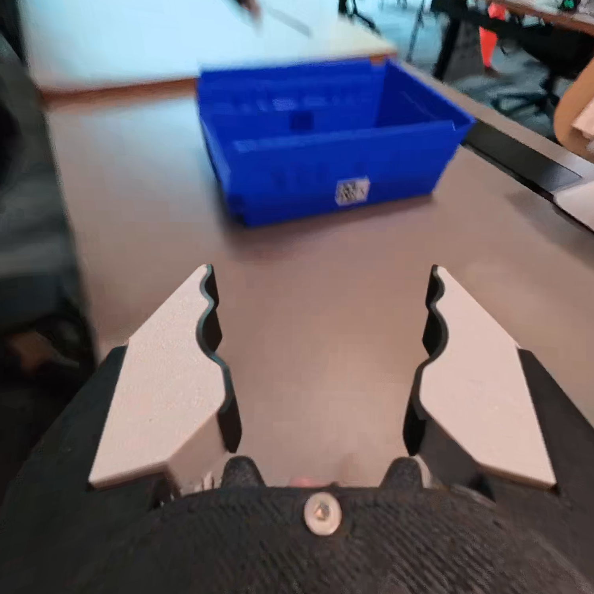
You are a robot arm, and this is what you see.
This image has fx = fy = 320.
Operator: Let me know the depth of the blue bin located at 324,141. A rough figure will do.
Robot: Maybe 31 centimetres.
Operator: At what distance from the camera does pixel 588,149 appear? A rough figure will do.
Robot: 32 centimetres from the camera.
Operator: In this picture, how far from the camera is pixel 229,37? A rough figure will do.
Robot: Maybe 74 centimetres.
